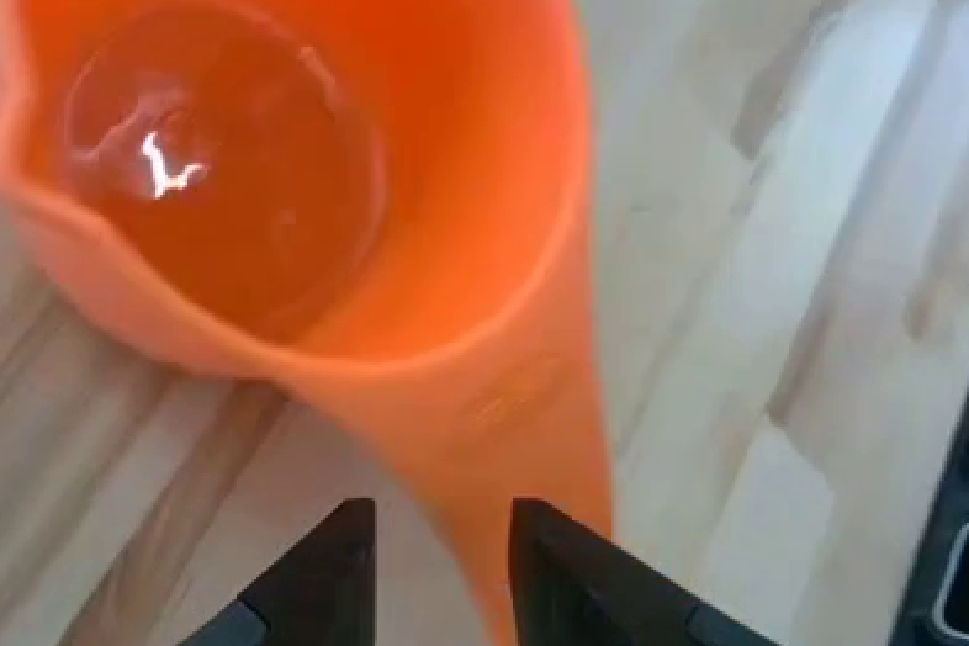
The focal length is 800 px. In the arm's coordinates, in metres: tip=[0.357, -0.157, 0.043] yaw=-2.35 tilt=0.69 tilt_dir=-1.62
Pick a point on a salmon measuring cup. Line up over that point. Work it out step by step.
Salmon measuring cup: at (289, 124)
Spot straight below the gripper: (289, 519)
Gap right in the picture ≈ -0.006 m
Gap up in the picture ≈ 0.074 m
Picture right, in the arm's axes = (cos(yaw), sin(yaw)) = (cos(-2.35), sin(-2.35)) = (-0.703, -0.711)
Picture up, in the arm's axes = (-sin(yaw), cos(yaw)) = (0.711, -0.703)
Move = gap right · picture right + gap up · picture up = -0.006 · (-0.703, -0.711) + 0.074 · (0.711, -0.703) = (0.057, -0.048) m
Target = tip + move = (0.357, -0.157) + (0.057, -0.048) = (0.414, -0.205) m
Distance to move = √(0.057² + (-0.048)²) = 0.075 m
Already lined up (within 0.02 m)? 0.075 ≥ 0.02, so no
